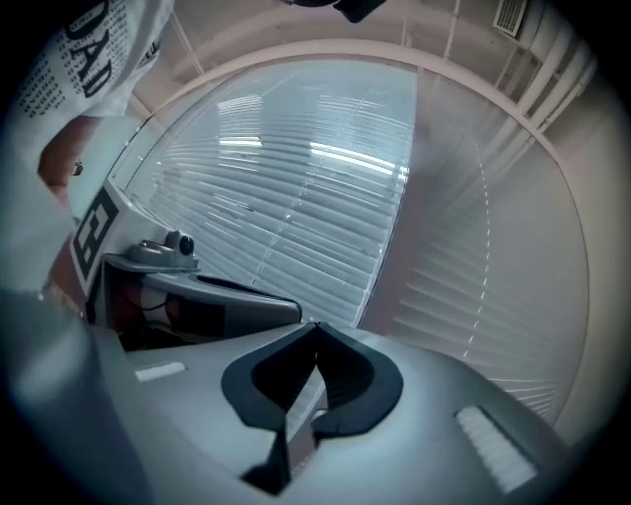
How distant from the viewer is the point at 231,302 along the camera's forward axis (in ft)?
0.29

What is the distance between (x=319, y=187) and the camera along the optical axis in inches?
10.59

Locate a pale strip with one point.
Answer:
(301, 414)

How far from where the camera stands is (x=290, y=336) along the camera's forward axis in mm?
84

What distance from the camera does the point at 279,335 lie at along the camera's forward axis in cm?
8.3

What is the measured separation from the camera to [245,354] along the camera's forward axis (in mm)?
62

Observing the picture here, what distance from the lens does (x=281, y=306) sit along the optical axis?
0.336ft

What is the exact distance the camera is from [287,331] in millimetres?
90

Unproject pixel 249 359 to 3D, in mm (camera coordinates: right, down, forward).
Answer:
(-33, 55, 60)

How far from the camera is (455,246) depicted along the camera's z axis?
0.637 feet
